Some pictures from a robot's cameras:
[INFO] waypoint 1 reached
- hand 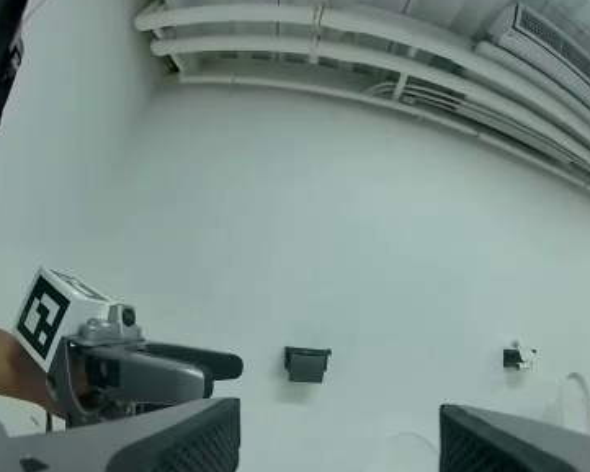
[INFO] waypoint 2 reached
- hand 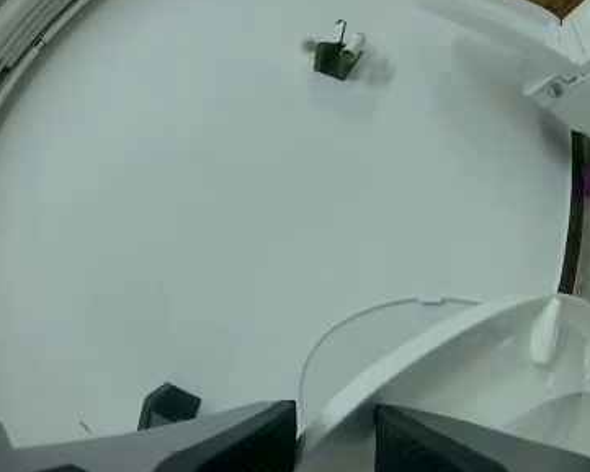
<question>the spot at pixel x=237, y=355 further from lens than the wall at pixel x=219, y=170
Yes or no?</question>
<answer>No.</answer>
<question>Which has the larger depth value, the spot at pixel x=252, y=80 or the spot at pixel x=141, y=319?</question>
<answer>The spot at pixel x=252, y=80.</answer>
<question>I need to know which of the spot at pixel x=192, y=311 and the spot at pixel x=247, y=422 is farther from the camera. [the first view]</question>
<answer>The spot at pixel x=192, y=311.</answer>
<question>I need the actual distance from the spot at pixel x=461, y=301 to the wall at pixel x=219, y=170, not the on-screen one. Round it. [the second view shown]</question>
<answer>0.6 m.</answer>
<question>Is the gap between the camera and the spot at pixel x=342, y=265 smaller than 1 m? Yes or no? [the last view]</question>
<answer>Yes.</answer>
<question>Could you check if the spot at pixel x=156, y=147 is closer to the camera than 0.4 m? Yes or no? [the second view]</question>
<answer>No.</answer>
